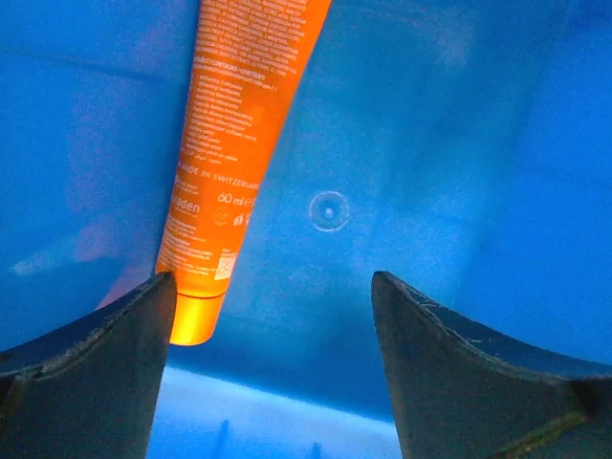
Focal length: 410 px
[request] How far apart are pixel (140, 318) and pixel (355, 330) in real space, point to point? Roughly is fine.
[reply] Estimated: 11 centimetres.
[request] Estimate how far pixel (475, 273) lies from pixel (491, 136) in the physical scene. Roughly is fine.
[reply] Best guess: 6 centimetres.
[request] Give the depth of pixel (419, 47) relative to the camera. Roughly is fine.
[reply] Depth: 15 centimetres.
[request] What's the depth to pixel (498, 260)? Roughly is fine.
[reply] It's 17 centimetres away.
